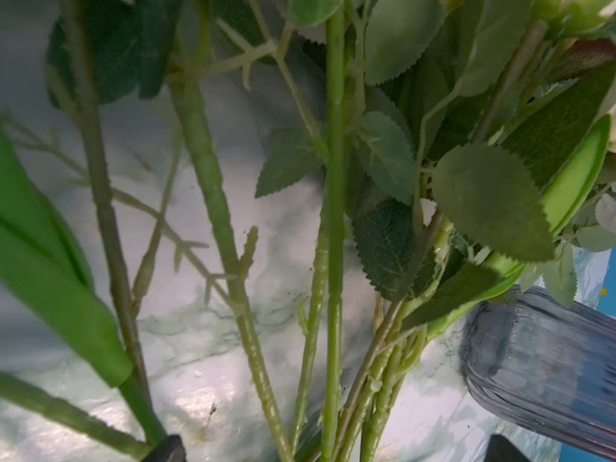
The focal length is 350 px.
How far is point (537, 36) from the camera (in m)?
0.102
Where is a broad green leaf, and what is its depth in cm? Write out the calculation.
Pixel: (407, 15)
Edges: (370, 16), (422, 52)
Size in the image = √((422 − 370)² + (52 − 16)²) = 63 px
Physical size ≈ 2.2 cm
Depth = focal length × physical size ÷ size in the image = 350 × 2.2 ÷ 63 = 12.2 cm
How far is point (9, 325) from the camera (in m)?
0.100
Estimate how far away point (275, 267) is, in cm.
15.6
